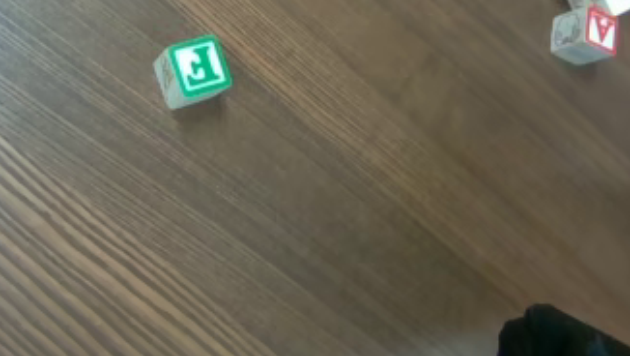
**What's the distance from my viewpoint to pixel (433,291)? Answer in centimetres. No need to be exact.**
roughly 41 cm

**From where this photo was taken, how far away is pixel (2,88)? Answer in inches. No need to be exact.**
roughly 12 in

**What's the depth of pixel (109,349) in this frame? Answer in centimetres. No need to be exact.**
roughly 32 cm

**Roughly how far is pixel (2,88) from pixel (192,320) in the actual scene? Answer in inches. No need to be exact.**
roughly 6 in

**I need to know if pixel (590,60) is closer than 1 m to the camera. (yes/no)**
yes

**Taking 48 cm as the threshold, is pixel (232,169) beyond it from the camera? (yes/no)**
no

